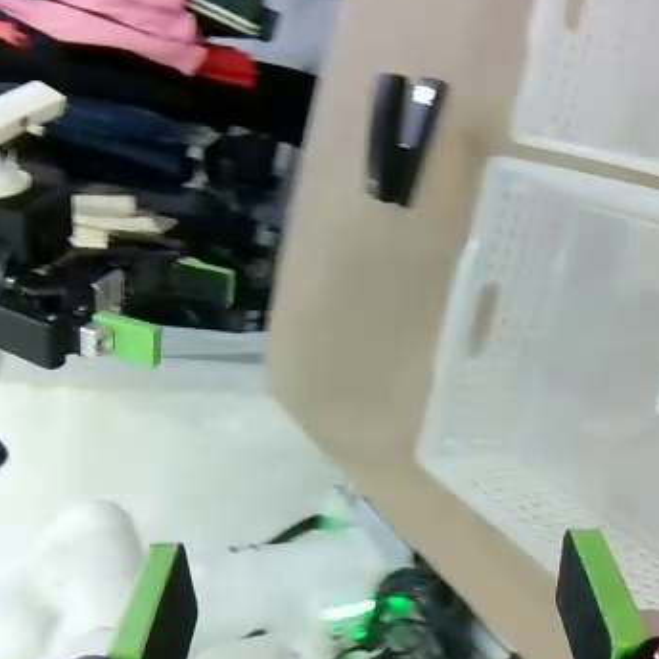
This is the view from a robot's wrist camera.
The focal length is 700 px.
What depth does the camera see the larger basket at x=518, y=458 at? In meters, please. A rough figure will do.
Around 0.49 m.
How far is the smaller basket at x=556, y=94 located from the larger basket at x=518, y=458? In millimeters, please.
About 251 mm.
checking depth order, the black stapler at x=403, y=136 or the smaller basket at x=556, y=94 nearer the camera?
Going with the smaller basket.
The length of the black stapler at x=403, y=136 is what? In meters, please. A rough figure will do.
Roughly 0.12 m.
